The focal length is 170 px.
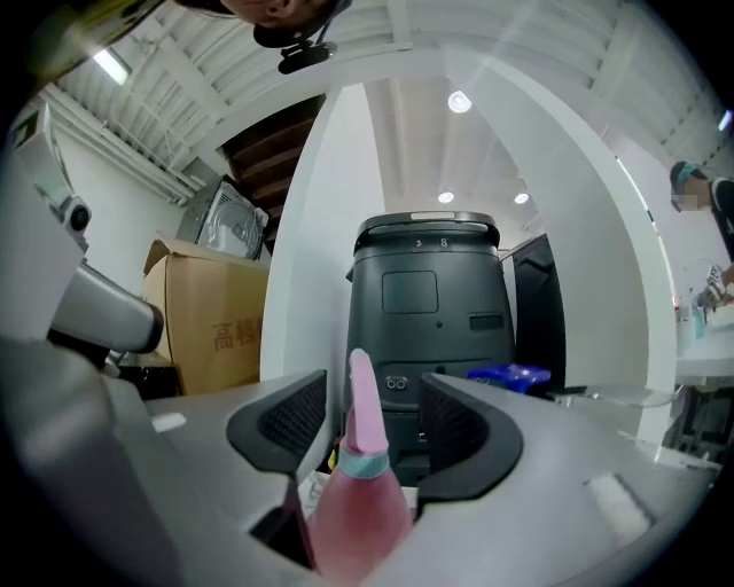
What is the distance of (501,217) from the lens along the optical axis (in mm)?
5103

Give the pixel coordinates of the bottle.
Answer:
[358, 459]

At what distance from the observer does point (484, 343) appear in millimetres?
415

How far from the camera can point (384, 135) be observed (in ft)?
12.74

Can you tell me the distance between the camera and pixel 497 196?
463.9 cm

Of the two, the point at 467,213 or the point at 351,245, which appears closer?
the point at 467,213

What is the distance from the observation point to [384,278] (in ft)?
1.66

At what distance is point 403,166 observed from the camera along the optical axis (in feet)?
15.51

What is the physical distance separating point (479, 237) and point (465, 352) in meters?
0.35

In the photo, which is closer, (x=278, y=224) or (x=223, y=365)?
(x=223, y=365)

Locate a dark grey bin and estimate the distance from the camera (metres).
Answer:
(427, 299), 0.464 metres

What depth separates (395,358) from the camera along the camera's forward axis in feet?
1.47

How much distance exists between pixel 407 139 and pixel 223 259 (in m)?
5.60

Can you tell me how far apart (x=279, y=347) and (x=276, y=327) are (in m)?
0.06

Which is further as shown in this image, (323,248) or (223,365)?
(323,248)

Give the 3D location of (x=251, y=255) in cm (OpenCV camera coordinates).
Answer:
(-93.7, -28.2, 121.8)

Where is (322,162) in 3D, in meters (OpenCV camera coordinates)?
(-0.201, -0.558, 0.641)

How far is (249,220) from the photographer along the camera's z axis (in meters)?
1.19

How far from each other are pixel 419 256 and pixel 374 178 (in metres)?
2.07
